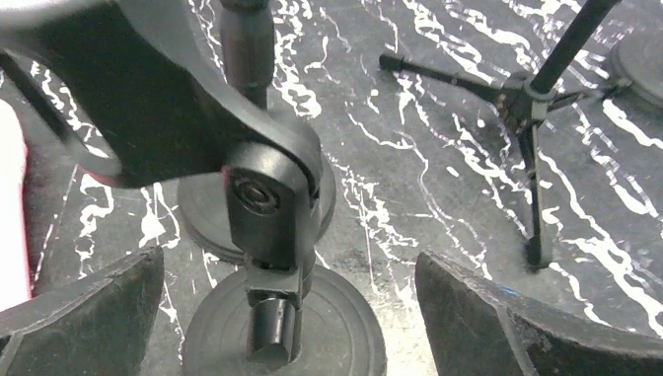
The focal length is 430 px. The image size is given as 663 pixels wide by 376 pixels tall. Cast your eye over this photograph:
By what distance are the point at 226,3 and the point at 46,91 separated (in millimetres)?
254

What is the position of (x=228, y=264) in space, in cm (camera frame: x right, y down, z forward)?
(-6.7, 5.0, 27.1)

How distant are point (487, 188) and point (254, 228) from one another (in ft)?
0.862

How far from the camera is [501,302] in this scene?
9.7 centimetres

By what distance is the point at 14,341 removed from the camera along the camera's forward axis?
0.217ft

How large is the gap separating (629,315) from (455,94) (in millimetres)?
206

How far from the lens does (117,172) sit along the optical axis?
9.1 centimetres

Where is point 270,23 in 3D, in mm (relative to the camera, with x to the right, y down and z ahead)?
(-27, -71, 186)

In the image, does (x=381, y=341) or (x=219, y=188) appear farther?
(x=219, y=188)

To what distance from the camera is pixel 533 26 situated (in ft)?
1.464

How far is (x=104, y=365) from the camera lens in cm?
9.8

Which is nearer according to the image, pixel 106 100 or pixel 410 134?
pixel 106 100

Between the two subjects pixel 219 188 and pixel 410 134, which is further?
pixel 410 134

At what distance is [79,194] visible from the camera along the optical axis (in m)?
0.285

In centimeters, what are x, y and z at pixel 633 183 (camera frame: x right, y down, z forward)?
(23.2, -0.3, 34.7)

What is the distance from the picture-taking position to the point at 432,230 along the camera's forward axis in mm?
302

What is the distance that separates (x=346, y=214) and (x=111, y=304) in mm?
209

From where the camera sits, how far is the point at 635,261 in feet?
1.008

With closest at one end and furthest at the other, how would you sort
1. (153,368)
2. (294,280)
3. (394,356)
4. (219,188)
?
(294,280) → (153,368) → (394,356) → (219,188)

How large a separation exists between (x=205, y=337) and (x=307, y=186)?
0.175 m

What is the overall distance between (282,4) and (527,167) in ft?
0.895

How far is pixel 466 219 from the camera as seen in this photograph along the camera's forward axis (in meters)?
0.310

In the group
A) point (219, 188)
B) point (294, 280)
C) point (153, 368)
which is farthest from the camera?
point (219, 188)
